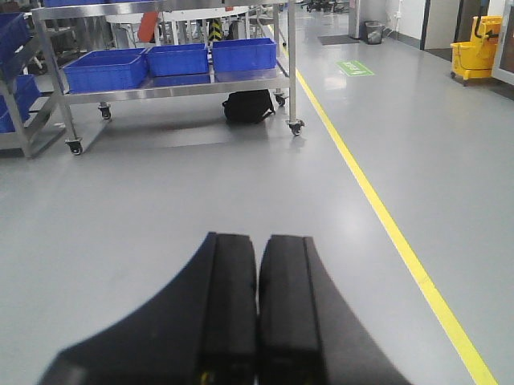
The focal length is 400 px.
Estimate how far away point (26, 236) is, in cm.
171.9
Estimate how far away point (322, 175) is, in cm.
207.7
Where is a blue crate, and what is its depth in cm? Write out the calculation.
Pixel: (245, 54)
Opposite edges: (213, 57), (275, 52)
Span in the image = √((275 − 213)² + (57 − 52)²) = 62 px
Real span ≈ 41.8 cm
Distance from the camera = focal length × real span ÷ span in the image = 400 × 41.8 ÷ 62 = 269.7 cm
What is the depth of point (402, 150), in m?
2.31
